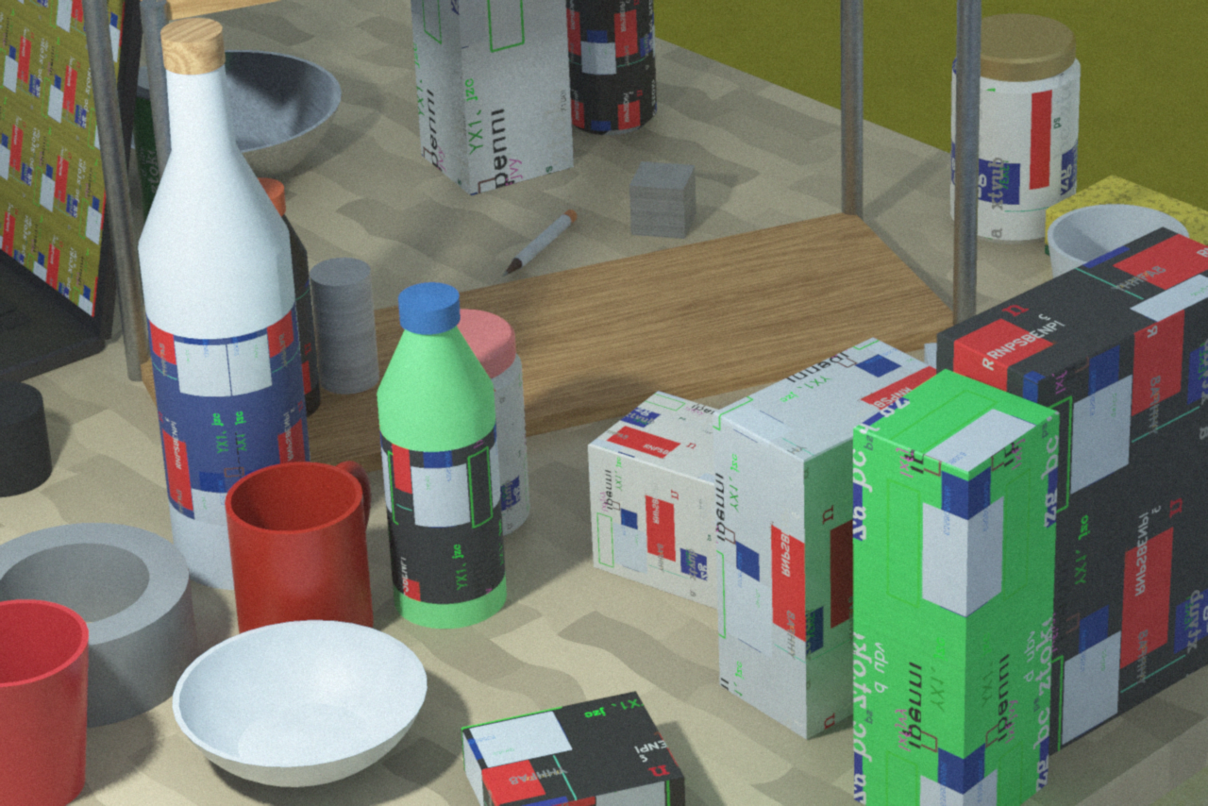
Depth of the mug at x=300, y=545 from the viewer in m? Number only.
1.70
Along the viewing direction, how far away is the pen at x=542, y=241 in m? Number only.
2.11
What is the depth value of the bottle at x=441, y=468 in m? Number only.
1.71
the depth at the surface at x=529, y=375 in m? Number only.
1.96
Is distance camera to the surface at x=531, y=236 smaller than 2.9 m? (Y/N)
Y
